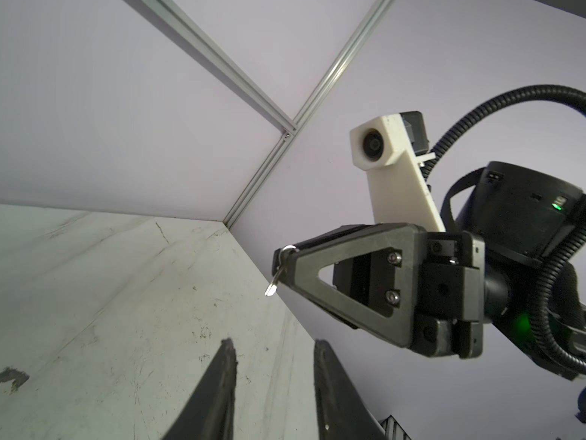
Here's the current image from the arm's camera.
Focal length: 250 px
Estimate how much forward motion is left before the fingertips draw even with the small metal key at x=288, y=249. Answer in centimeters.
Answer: 6 centimeters
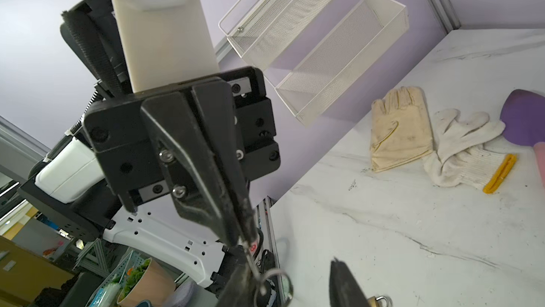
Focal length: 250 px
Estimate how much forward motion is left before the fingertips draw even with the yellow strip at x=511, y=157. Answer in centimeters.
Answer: 25 centimeters
